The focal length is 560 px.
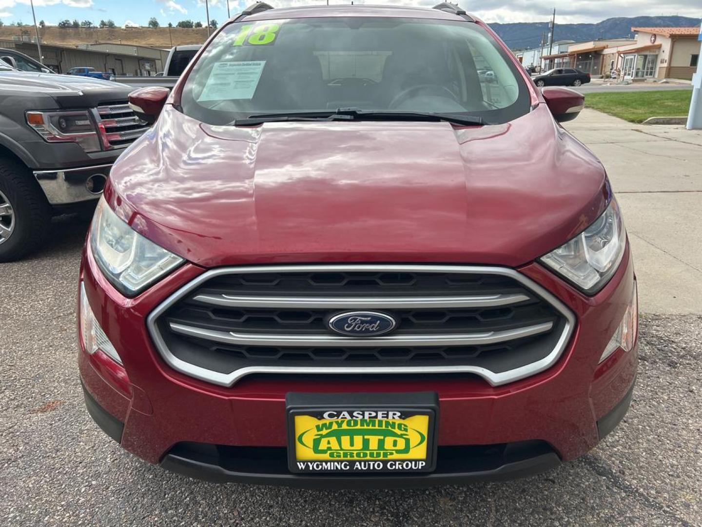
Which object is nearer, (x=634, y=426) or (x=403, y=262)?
(x=403, y=262)

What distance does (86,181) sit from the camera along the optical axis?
3.99m

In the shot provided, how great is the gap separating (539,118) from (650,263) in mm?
2341

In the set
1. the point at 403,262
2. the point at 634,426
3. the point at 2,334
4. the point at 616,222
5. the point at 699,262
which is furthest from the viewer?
the point at 699,262

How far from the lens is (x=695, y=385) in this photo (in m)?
2.53

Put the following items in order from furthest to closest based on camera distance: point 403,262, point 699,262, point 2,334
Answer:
point 699,262
point 2,334
point 403,262

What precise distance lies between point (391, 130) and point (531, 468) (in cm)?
123

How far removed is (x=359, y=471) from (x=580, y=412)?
604 mm

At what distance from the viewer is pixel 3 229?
408 centimetres

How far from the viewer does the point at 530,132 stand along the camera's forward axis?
2.04m

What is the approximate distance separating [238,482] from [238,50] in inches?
81.1

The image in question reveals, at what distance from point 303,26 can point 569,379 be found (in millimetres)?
2185

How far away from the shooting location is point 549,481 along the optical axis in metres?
1.95

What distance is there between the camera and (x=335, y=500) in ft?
6.15

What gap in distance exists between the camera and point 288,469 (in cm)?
146

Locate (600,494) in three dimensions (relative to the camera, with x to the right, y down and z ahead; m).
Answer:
(0.84, 0.77, 1.89)

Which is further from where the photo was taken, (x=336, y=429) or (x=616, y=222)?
(x=616, y=222)

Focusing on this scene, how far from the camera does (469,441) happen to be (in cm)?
145

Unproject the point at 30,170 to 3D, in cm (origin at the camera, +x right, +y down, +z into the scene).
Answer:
(-226, -66, 398)

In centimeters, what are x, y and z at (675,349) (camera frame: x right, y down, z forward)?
(164, 43, 284)

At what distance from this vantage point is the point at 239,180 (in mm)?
1647

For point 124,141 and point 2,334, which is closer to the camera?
point 2,334

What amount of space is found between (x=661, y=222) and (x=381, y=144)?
13.3 feet
